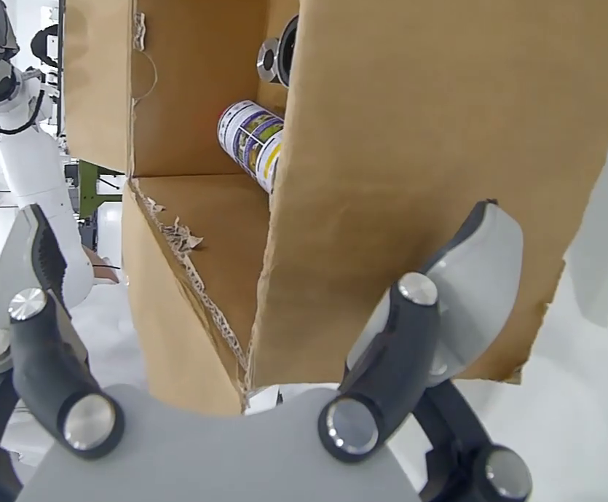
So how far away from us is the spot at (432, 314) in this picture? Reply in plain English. The camera is separated from the spot at (432, 314) by 3.2 inches.
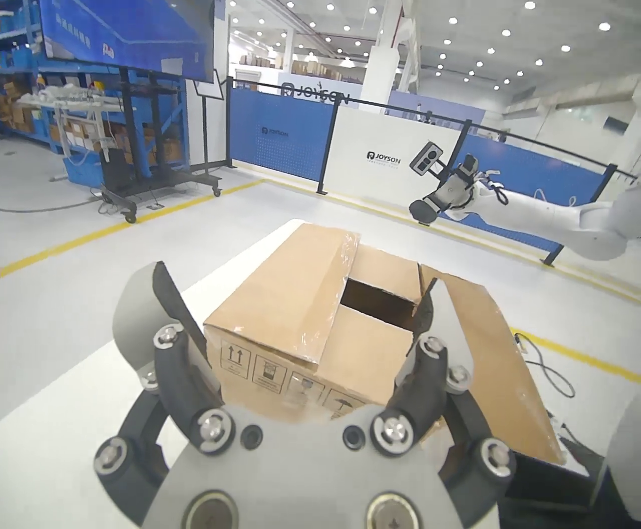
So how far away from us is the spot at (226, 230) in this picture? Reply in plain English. The camera is separated from the spot at (226, 230) by 78.2 inches.
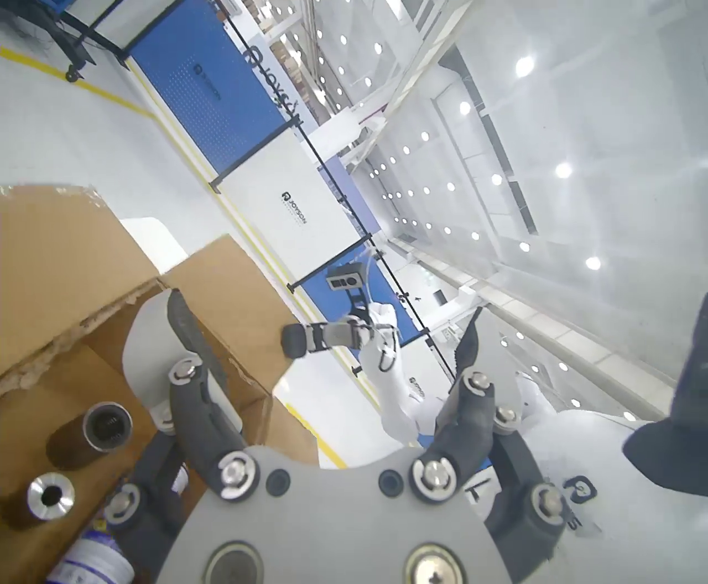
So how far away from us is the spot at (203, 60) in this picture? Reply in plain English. The camera is separated from the spot at (203, 60) by 94.1 inches.
